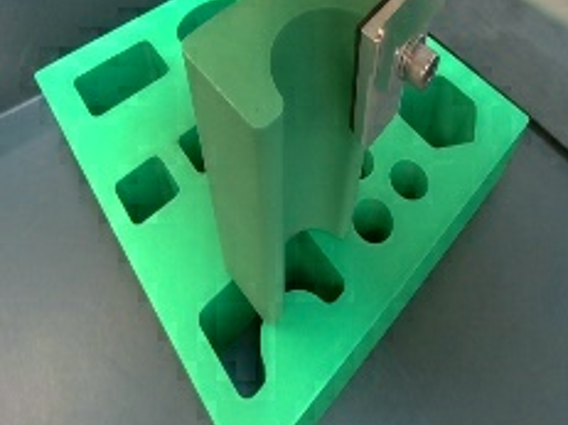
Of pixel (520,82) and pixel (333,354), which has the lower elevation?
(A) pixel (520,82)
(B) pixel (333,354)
A

